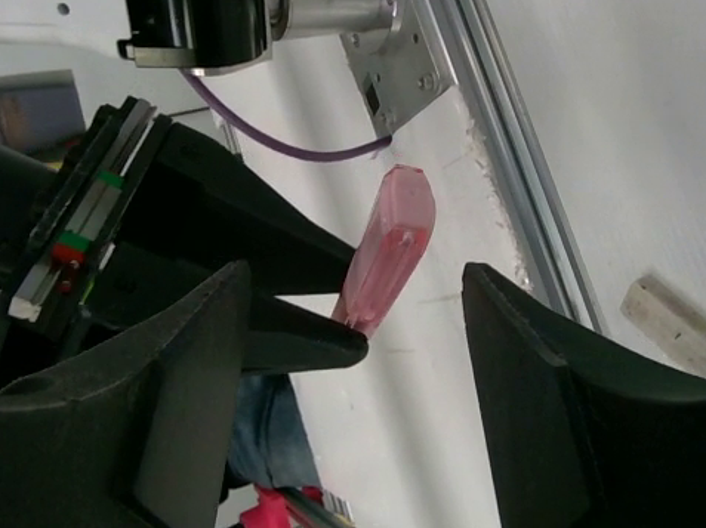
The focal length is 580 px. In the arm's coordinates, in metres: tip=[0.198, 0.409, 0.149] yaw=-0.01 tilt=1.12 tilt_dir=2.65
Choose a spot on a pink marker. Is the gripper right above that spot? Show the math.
Pink marker: at (400, 231)
Going straight down, the gripper lands at: (373, 269)
Error right in the image ≈ 0.010 m
Error up in the image ≈ 0.015 m
Image right, in the arm's axes = (cos(yaw), sin(yaw)) = (cos(-0.01), sin(-0.01)) = (1.000, -0.010)
Image up, in the arm's axes = (-sin(yaw), cos(yaw)) = (0.010, 1.000)
Move = error right × image right + error up × image up = 0.010 × (1.000, -0.010) + 0.015 × (0.010, 1.000) = (0.010, 0.015) m
Goal = tip + move = (0.198, 0.409) + (0.010, 0.015) = (0.208, 0.424) m
Distance to move = √(0.010² + 0.015²) = 0.018 m
Lined up (within 0.02 m)? 0.018 < 0.02, so yes
